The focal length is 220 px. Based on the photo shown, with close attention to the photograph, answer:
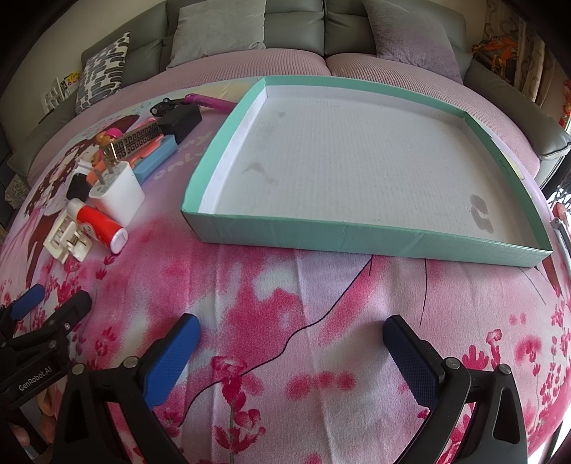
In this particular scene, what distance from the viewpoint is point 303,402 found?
0.276ft

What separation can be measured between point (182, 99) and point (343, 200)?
271 millimetres

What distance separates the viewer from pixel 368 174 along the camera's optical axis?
15.4 centimetres

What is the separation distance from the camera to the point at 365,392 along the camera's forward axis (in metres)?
0.085

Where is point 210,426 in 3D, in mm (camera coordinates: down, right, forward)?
(85, -38, 77)

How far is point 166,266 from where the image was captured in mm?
123

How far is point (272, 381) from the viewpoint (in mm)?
90

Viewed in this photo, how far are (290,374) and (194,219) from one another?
0.301 feet

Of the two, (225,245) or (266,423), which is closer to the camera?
(266,423)

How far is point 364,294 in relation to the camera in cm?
11.2

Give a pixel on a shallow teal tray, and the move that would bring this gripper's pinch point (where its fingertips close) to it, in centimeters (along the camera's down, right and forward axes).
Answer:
(374, 238), offset (-4.3, 4.2, -2.5)

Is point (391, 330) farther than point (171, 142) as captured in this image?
No

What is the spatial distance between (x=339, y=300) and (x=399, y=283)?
0.038 meters

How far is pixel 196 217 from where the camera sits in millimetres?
106

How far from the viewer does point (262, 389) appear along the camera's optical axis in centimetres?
8.8

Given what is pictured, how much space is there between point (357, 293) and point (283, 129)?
16.7 centimetres

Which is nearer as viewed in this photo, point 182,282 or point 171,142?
point 182,282

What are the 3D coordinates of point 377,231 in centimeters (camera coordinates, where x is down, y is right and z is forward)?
(-1.0, 4.1, 9.8)
